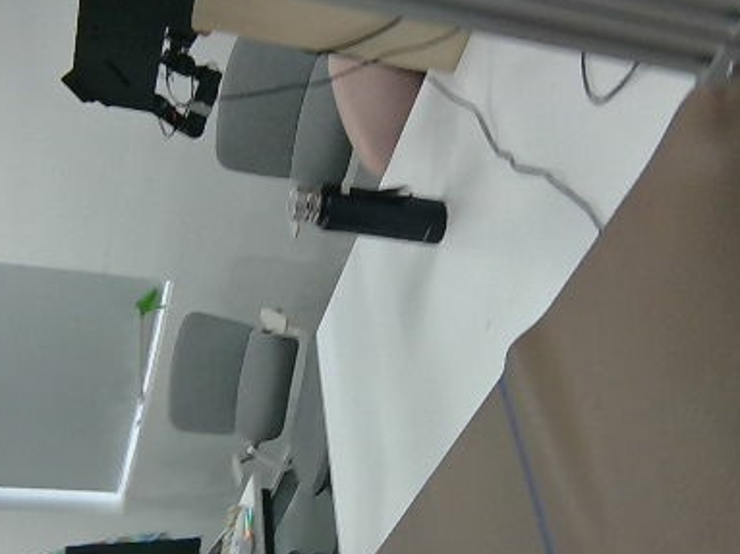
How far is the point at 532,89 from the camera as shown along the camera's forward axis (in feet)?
3.322

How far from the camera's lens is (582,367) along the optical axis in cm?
66.4

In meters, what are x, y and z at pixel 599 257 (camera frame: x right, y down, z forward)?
(0.170, -0.014, 0.676)

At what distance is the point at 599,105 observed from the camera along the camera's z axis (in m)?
0.894

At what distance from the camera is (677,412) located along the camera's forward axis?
1.861ft

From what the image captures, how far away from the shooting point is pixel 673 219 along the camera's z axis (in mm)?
593

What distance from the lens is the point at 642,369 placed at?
601 mm

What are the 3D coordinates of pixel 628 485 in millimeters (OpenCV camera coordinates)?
(169, 137, 596)

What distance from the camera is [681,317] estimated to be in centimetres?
57.5

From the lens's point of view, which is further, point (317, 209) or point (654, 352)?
point (317, 209)

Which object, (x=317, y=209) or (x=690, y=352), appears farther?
(x=317, y=209)

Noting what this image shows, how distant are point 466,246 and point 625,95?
0.267 metres

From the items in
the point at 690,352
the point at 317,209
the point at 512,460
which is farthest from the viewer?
the point at 317,209

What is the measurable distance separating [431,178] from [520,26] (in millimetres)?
708

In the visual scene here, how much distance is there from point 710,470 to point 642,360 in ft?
0.289

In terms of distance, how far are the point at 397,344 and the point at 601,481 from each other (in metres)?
0.540

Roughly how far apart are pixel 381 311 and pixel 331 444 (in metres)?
0.193

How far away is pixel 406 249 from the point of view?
119.1 centimetres

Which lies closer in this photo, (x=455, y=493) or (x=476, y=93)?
(x=455, y=493)

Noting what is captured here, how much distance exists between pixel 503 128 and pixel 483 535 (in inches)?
19.24

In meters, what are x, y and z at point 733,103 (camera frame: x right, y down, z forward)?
(0.220, -0.106, 0.556)

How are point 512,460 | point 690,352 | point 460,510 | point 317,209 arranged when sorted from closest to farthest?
point 690,352
point 512,460
point 460,510
point 317,209

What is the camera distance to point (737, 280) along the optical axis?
534 millimetres
